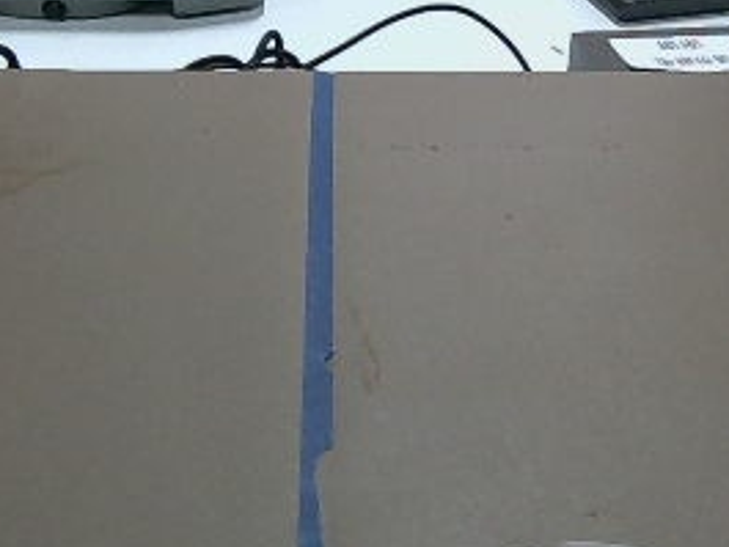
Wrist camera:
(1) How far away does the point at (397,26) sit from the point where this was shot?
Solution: 36.1 inches.
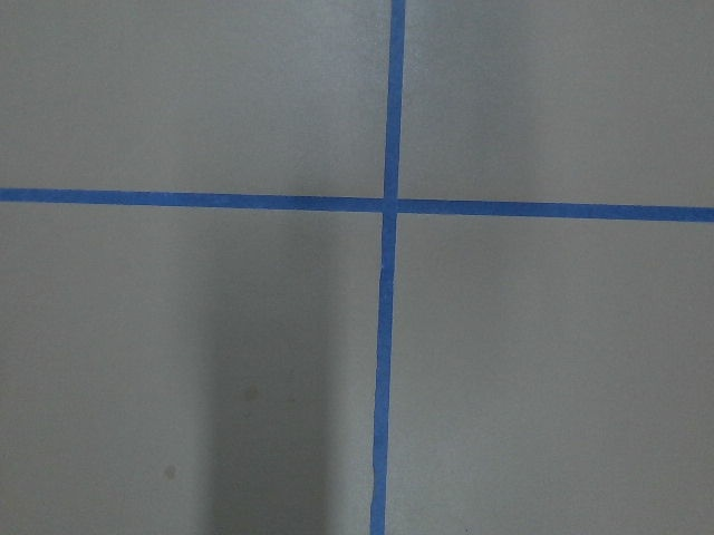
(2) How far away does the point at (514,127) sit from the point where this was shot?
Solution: 14.1 inches.
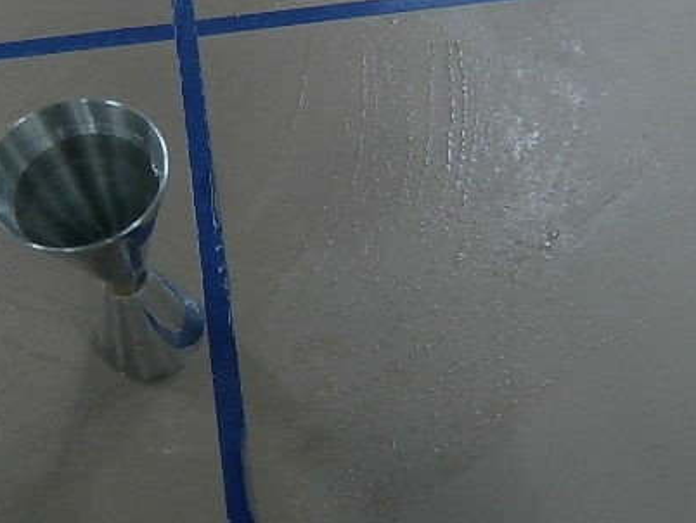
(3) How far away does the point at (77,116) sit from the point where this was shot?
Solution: 8.8 inches.
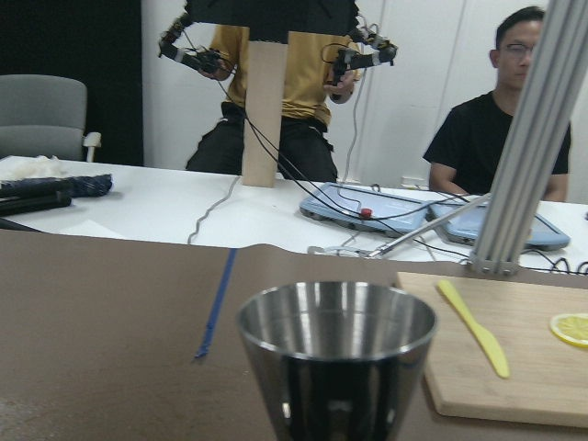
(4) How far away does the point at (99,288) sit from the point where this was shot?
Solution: 20.8 inches.
